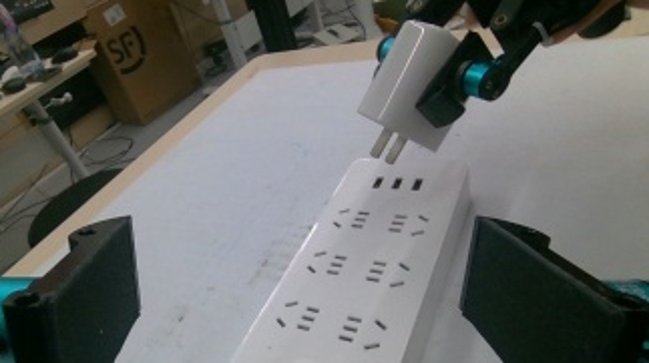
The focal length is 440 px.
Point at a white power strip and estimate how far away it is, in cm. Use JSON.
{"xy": [346, 305], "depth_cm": 24.4}
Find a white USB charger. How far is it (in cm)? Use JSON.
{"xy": [402, 81], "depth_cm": 20.4}
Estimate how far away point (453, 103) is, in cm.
20.6
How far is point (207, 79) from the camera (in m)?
2.827
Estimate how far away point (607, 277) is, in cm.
23.8
